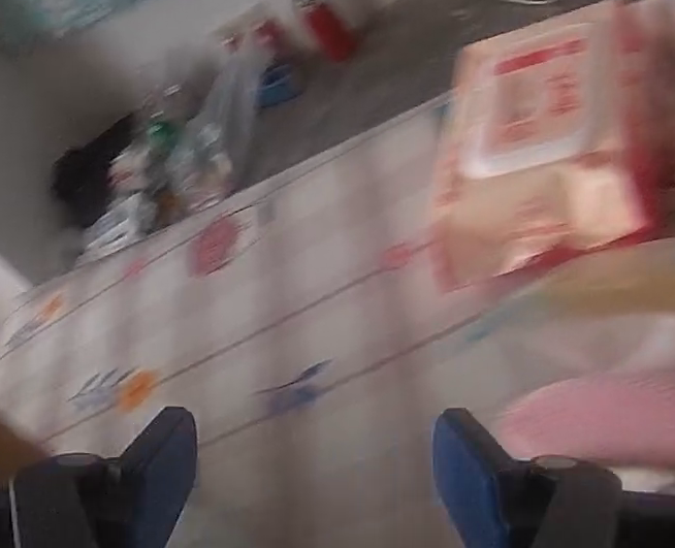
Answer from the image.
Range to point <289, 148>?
approx. 5.6 feet

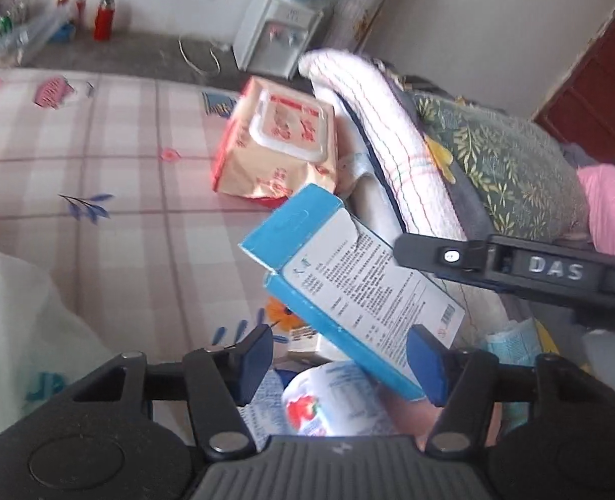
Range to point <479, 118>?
approx. 1.6 feet

